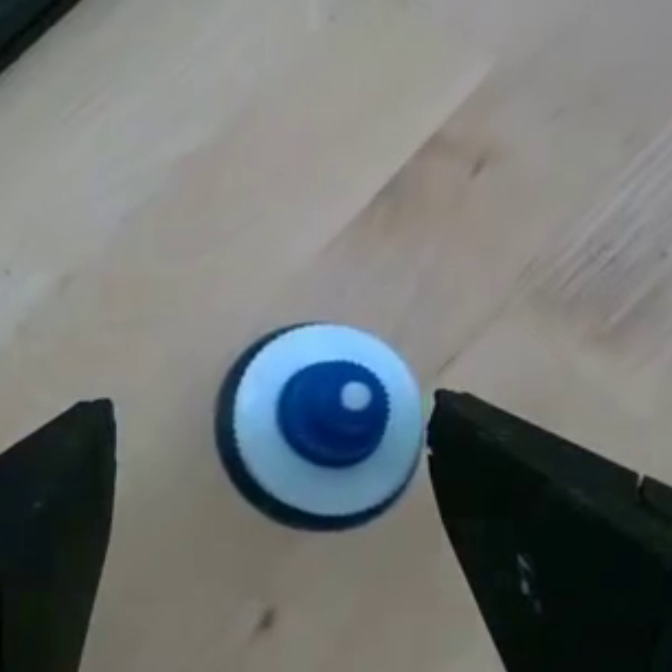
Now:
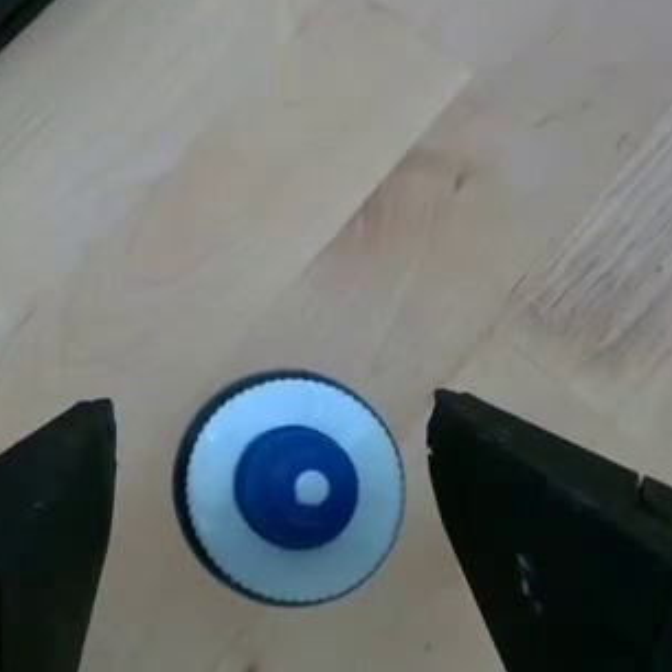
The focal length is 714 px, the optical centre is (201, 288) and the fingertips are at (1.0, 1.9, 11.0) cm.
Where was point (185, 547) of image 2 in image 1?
[224, 478]
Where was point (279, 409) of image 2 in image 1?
[317, 349]
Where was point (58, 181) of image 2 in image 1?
[95, 156]
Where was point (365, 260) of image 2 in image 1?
[387, 235]
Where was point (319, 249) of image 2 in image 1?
[342, 226]
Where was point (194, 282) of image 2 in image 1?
[225, 250]
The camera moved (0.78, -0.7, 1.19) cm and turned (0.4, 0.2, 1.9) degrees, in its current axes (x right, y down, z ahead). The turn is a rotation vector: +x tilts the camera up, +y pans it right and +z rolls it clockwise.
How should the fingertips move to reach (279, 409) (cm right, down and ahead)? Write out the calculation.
Same point in image 1: (317, 349)
Lens distortion: small
Without the rotation = (317, 349) rotated by (-0.4, -0.2, -1.9) degrees = (317, 350)
Parallax in y = 350 - 409 = -59 px
Pixels from centre = 350 - 288 = 62 px
Depth = (focal length · move down - pixels from centre · move ahead) / parallax = (714 · (-0.7) - 62 · 1.19) / (-59) = (-499.8 - 73.78) / (-59) = -573.58 / (-59) = 9.7 cm
Right of the camera = (x - centre x) · depth / focal length = (279 - 201) · 9.7 / 714 = 1.1 cm
Down from the camera = (y - centre y) · depth / focal length = (409 - 288) · 9.7 / 714 = 1.6 cm
Offset = (right, down, depth) - fingertips = (1.1, 1.6, 9.7) - (1.0, 1.9, 11.0) = (0.1, -0.3, -1.3) cm
Is that point where the fingertips would close? yes
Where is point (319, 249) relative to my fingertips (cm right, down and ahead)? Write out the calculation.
Same point in image 1: (342, 226)
Lens distortion: small
Without the rotation = (342, 226) rotated by (-0.4, -0.2, -1.9) degrees = (337, 226)
Parallax in y = 226 - 249 = -23 px
Pixels from centre = 226 - 288 = -62 px
Depth = (focal length · move down - pixels from centre · move ahead) / parallax = (714 · (-0.7) - (-62) · 1.19) / (-23) = (-499.8 - (-73.78)) / (-23) = -426.02 / (-23) = 18.5 cm
Right of the camera = (x - centre x) · depth / focal length = (319 - 201) · 18.5 / 714 = 3.1 cm
Down from the camera = (y - centre y) · depth / focal length = (249 - 288) · 18.5 / 714 = -1.0 cm
Offset = (right, down, depth) - fingertips = (3.1, -1.0, 18.5) - (1.0, 1.9, 11.0) = (2.1, -2.9, 7.5) cm
Is that point where the fingertips would close? no
